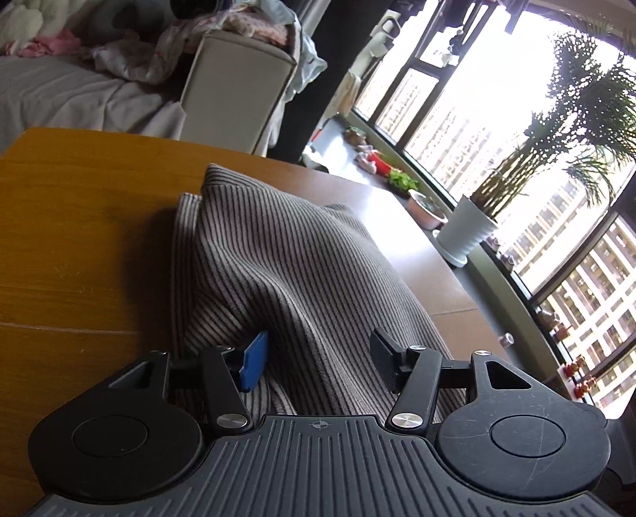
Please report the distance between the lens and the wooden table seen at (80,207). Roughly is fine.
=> In camera coordinates, the wooden table seen at (80,207) has a depth of 7 in.
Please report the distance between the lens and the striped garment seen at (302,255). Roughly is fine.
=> In camera coordinates, the striped garment seen at (302,255) has a depth of 8 in.
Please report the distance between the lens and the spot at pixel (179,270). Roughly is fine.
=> In camera coordinates, the spot at pixel (179,270) has a depth of 7 in.
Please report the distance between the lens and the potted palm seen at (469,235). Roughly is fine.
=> In camera coordinates, the potted palm seen at (469,235) has a depth of 67 in.
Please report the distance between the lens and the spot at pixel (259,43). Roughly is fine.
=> In camera coordinates, the spot at pixel (259,43) has a depth of 22 in.
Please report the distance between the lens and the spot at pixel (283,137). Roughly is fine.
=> In camera coordinates, the spot at pixel (283,137) has a depth of 49 in.
